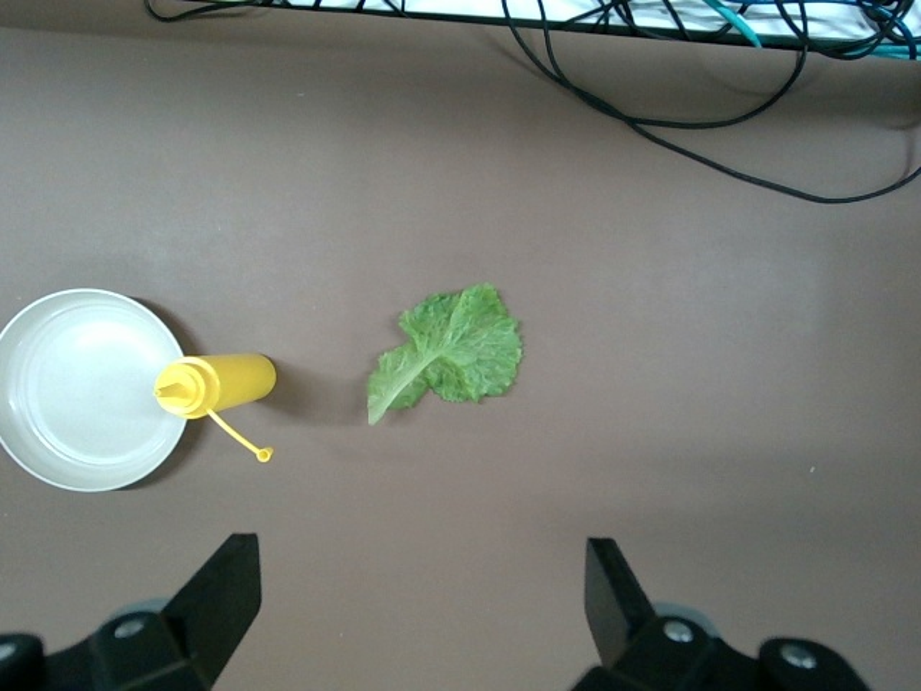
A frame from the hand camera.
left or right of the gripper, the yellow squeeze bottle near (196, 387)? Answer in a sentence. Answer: In the photo, the yellow squeeze bottle near (196, 387) is found to the left of the gripper.
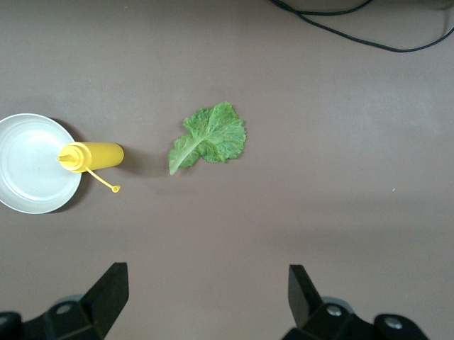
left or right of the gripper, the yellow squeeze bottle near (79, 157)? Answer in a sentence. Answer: In the photo, the yellow squeeze bottle near (79, 157) is found to the left of the gripper.
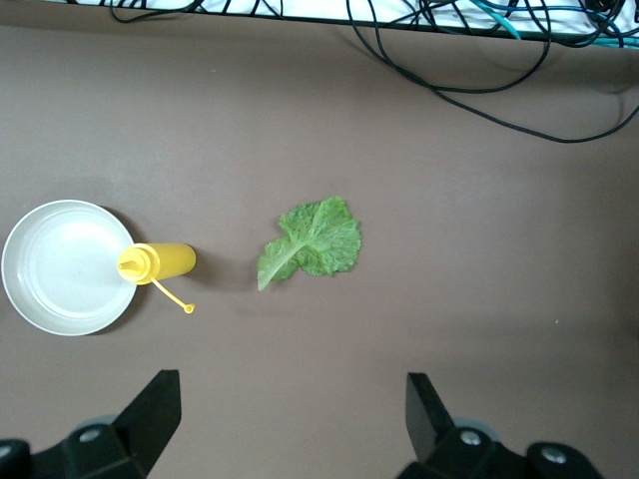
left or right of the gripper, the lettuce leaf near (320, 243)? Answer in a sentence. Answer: In the photo, the lettuce leaf near (320, 243) is found to the right of the gripper.
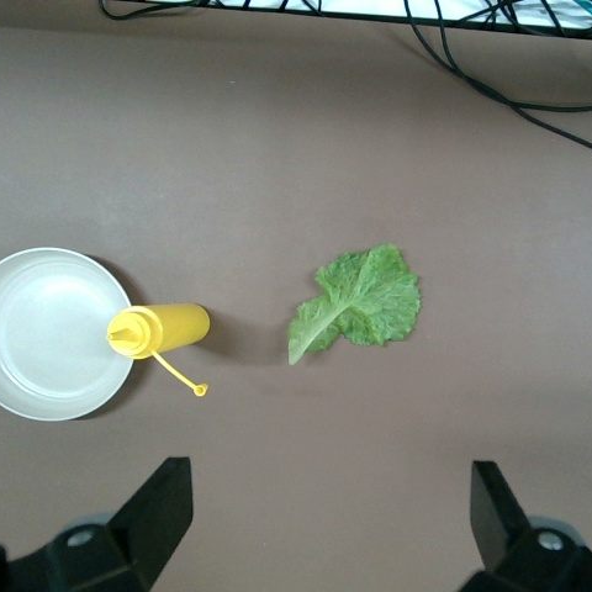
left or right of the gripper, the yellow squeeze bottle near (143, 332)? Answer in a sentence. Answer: In the photo, the yellow squeeze bottle near (143, 332) is found to the left of the gripper.
